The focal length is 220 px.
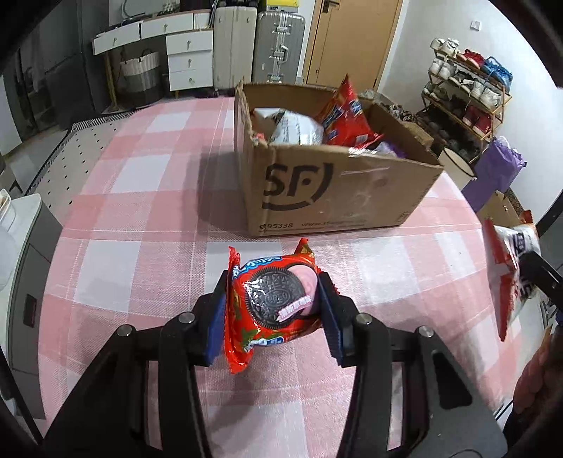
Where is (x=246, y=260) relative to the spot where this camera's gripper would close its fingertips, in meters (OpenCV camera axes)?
(-0.033, 0.009, 0.107)

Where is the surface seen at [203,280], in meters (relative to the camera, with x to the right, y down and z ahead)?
(-0.078, 0.063, 0.216)

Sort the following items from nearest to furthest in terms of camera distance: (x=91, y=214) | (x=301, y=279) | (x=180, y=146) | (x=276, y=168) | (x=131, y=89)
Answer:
(x=301, y=279), (x=276, y=168), (x=91, y=214), (x=180, y=146), (x=131, y=89)

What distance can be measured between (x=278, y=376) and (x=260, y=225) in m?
0.158

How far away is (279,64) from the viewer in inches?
64.32

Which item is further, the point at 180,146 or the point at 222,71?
the point at 222,71

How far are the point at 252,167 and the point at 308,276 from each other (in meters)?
0.102

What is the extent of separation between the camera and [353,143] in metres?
0.252

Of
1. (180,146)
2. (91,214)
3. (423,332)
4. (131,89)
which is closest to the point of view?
(423,332)

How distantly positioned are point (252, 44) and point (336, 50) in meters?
1.315

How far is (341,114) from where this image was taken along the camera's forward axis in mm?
242

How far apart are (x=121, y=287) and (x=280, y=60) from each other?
211.1 centimetres

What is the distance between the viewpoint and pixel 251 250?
24.6 cm

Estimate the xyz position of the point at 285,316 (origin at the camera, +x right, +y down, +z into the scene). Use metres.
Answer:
(0.005, 0.047, 0.100)

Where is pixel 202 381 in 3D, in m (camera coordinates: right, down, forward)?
(-0.067, 0.147, 0.151)

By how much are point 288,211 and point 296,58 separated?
204.7cm

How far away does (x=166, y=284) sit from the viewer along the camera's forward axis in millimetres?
205

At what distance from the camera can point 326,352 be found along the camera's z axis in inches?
7.20

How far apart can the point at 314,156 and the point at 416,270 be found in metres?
0.224

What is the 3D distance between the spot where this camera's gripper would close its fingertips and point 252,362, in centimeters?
10.8

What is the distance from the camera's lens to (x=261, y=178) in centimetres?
18.2

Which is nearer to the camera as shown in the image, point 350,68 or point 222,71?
point 222,71

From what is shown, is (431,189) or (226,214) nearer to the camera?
(226,214)

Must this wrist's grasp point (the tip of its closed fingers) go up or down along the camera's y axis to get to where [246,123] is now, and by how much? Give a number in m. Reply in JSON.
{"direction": "up", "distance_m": 0.126}

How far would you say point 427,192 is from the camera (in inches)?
9.20

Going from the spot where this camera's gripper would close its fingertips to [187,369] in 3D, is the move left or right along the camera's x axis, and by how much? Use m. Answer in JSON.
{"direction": "left", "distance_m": 0.027}

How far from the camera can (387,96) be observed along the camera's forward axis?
2.490 meters
